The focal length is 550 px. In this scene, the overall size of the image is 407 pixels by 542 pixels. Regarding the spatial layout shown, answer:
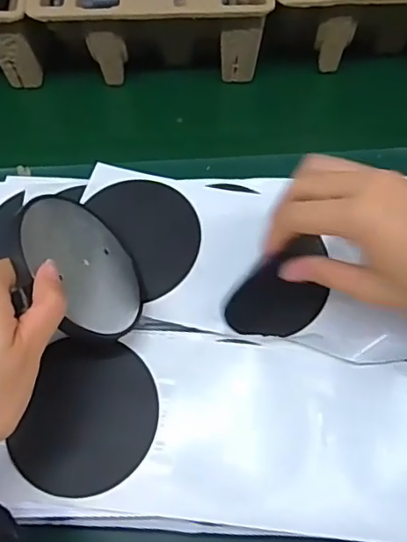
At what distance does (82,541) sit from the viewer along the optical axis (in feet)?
1.391

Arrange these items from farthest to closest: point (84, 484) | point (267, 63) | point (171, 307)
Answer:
point (267, 63)
point (171, 307)
point (84, 484)

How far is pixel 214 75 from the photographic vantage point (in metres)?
0.588

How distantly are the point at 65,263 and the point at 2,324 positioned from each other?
0.228 feet

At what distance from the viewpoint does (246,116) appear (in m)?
0.613

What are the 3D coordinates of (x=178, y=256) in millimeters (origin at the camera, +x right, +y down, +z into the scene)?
(-20, -14, 450)

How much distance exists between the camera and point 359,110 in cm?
61.3

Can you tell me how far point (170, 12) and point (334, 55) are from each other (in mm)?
186

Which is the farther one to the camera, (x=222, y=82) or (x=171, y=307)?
(x=222, y=82)

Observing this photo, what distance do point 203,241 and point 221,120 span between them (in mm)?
258

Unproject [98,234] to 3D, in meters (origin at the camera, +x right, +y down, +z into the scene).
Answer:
(-0.072, -0.026, 0.380)

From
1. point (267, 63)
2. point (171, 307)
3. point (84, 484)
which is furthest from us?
point (267, 63)

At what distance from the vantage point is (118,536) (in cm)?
42.8

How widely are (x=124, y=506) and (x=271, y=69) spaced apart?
1.479 feet

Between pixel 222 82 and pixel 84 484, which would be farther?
pixel 222 82

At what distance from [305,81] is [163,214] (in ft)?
0.879

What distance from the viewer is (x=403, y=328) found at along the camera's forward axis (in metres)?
0.373

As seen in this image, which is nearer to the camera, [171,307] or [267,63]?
[171,307]

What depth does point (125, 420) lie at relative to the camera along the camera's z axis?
358mm

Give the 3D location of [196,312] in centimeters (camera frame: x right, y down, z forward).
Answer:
(-0.5, 2.6, 37.9)

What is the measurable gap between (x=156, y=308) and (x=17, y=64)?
1.071ft

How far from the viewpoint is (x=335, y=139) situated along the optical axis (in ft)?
2.066

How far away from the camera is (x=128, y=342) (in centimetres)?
37.2
